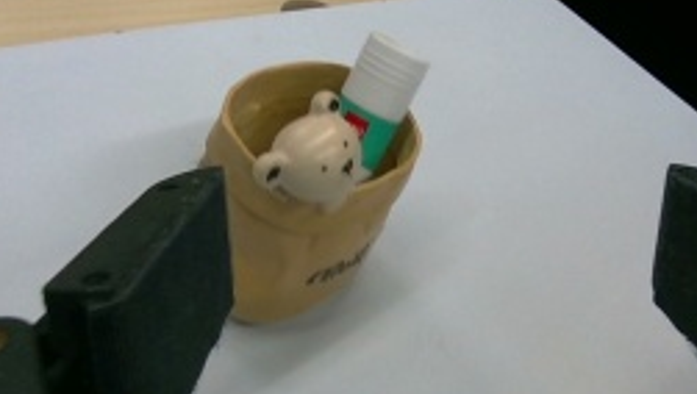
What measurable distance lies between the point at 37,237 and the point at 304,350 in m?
0.11

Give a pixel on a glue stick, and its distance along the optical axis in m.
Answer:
(373,98), 0.215 m

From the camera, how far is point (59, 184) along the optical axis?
267 mm

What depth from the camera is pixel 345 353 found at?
0.25m

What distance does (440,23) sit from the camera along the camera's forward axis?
0.45 meters

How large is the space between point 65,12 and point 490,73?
28.1cm

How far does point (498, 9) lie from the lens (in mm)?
500

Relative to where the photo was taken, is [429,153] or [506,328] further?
[429,153]

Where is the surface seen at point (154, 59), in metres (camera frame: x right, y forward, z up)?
(-0.106, 0.336, 0.076)

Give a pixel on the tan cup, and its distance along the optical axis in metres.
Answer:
(309, 201), 0.190 metres

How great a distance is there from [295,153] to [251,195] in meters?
0.03

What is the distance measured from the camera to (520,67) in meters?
0.45

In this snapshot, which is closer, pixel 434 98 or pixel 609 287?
pixel 609 287

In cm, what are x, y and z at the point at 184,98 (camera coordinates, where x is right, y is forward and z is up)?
(-8.6, 32.3, 5.2)

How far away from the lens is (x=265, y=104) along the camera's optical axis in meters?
0.24

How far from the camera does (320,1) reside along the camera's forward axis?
18.27 inches

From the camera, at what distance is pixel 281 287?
22.6 cm

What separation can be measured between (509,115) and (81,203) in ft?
0.87

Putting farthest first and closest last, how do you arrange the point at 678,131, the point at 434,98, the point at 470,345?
the point at 678,131
the point at 434,98
the point at 470,345
